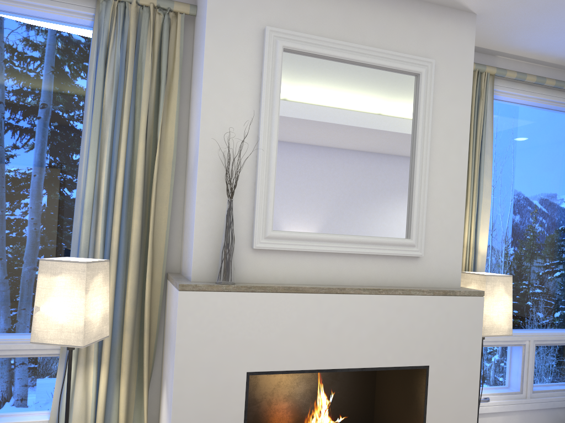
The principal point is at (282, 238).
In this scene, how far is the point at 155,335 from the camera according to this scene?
2289mm

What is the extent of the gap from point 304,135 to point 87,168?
3.17 feet

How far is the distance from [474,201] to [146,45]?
76.8 inches

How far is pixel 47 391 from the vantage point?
2.21 metres

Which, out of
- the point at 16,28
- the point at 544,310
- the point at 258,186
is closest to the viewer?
the point at 258,186

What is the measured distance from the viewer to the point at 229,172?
2.04 metres

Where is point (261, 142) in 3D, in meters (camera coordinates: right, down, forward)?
(-0.09, -0.40, 2.05)

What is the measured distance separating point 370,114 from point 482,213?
1050mm

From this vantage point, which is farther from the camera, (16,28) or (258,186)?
(16,28)

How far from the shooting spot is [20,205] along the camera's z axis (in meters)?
2.21

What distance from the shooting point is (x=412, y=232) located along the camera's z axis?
2.29 m

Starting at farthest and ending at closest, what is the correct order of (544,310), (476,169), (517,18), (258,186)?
(544,310), (476,169), (517,18), (258,186)

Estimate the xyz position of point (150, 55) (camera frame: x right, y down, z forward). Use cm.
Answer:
(-60, -83, 222)

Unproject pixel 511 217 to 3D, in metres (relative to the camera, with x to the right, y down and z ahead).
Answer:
(1.45, -0.13, 3.11)

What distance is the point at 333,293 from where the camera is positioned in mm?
2106

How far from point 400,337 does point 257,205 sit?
34.7 inches

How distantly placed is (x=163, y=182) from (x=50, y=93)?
652 millimetres

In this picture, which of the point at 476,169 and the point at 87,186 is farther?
the point at 476,169

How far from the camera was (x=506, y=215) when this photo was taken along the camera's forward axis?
309 centimetres

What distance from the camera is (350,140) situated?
221 centimetres

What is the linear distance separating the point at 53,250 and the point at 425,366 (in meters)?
1.80

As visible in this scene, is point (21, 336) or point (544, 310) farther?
point (544, 310)

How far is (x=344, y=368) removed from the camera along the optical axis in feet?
6.97
